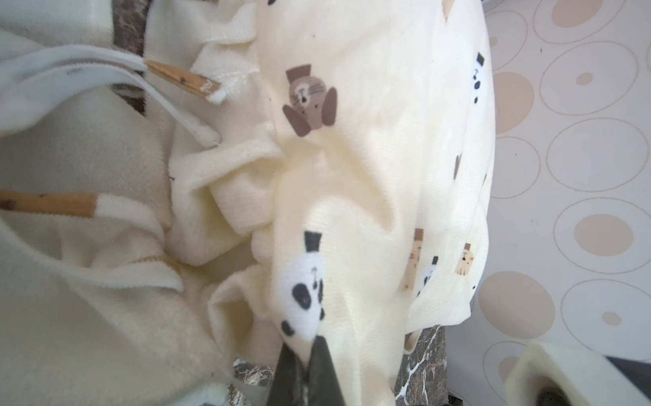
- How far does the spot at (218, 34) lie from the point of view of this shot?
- around 0.120 metres
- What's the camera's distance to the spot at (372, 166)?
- around 0.111 metres
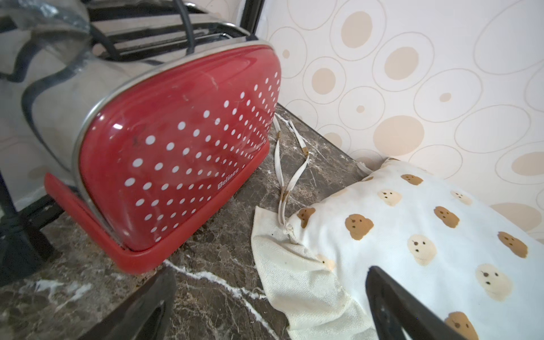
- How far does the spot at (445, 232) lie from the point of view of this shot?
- around 0.270 metres
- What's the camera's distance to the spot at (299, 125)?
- around 0.491 metres
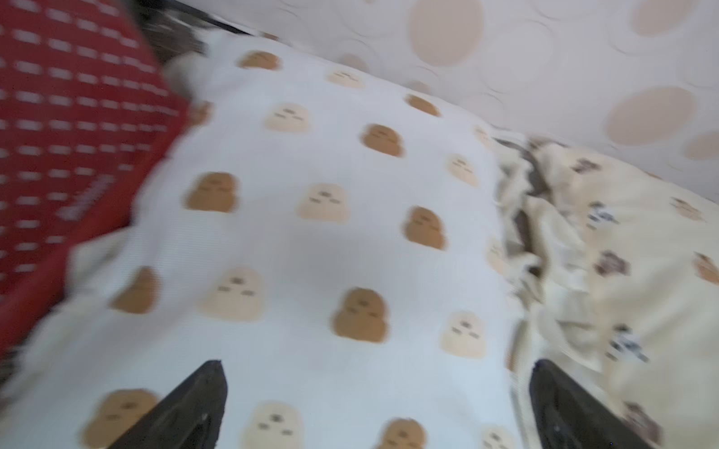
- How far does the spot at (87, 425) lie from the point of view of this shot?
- around 0.174 metres
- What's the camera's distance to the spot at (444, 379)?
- around 0.222 metres
